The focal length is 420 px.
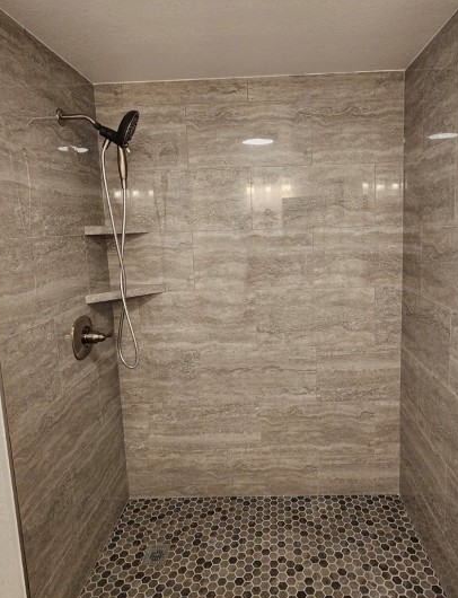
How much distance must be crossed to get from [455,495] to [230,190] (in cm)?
166

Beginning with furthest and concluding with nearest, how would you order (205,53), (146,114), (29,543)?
(146,114), (205,53), (29,543)

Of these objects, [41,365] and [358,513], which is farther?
[358,513]

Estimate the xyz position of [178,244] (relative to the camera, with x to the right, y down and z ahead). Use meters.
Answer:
(-0.25, -0.28, 2.17)

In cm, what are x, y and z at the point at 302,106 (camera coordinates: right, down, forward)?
(37, -94, 203)

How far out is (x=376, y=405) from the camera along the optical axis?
85.9 inches

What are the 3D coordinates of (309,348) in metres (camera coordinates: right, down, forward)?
(0.43, 0.26, 2.18)

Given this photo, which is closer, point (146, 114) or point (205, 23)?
point (205, 23)

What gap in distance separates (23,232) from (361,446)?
192cm

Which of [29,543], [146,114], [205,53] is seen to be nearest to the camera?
[29,543]

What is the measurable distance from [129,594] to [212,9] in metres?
2.26

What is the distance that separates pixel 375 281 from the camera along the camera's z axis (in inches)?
82.8

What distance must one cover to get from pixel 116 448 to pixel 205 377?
603mm

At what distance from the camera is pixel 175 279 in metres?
2.20

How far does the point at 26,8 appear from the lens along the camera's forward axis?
1433 mm

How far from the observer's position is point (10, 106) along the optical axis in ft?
4.83

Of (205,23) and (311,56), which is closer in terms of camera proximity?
(205,23)

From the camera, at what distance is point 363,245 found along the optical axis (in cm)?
208

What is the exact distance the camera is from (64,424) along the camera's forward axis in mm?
1734

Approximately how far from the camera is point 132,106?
2119 millimetres

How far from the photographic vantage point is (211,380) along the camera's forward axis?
2266mm

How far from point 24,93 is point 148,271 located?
0.94m

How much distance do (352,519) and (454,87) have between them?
6.59 feet
